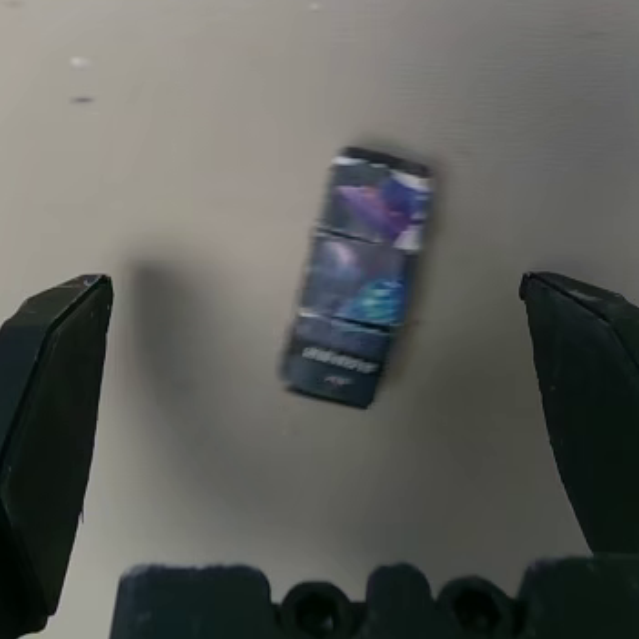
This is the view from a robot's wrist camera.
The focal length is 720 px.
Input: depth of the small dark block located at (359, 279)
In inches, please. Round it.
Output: approximately 5 inches
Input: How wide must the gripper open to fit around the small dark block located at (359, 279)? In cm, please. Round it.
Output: approximately 2 centimeters
